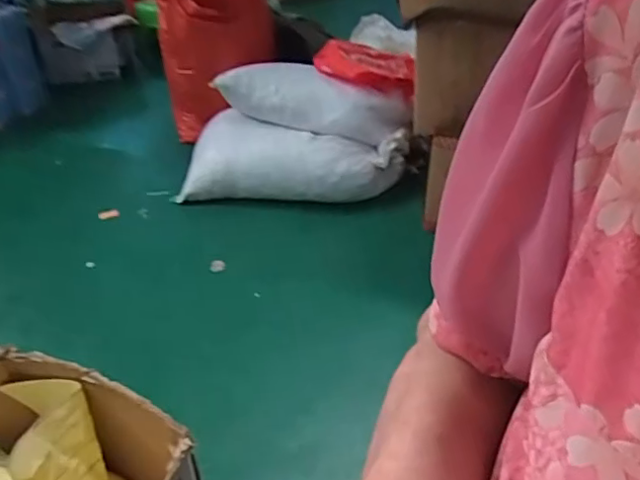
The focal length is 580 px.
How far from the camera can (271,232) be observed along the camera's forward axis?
169.2cm

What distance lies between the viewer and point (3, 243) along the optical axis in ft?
5.240

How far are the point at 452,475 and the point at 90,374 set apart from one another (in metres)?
0.661

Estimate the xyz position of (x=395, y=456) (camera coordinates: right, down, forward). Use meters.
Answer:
(0.034, 0.098, 0.263)

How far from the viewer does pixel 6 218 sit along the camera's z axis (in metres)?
1.623

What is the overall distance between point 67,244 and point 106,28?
102.8 cm

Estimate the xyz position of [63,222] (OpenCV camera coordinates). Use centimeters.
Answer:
(-71.6, -4.8, 163.0)

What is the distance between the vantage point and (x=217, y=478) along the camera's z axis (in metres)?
1.006

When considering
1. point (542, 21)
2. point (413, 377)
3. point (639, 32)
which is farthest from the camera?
point (413, 377)

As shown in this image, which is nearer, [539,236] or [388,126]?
[539,236]

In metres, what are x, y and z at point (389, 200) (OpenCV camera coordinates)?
(0.203, -0.117, 1.703)

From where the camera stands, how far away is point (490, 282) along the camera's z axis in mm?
262

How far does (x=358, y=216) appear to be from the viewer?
170.9 cm

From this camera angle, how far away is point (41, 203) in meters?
1.648

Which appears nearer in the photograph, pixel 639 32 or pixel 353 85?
pixel 639 32

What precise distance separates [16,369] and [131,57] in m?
1.776

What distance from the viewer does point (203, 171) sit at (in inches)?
65.75

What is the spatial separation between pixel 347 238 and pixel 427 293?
0.380m

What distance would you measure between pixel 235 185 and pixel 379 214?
42.8 cm

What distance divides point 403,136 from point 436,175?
0.924ft

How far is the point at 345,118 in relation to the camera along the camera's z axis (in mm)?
1608

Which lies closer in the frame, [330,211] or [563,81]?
[563,81]

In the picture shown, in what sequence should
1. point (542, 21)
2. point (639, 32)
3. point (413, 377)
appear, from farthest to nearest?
point (413, 377) → point (542, 21) → point (639, 32)
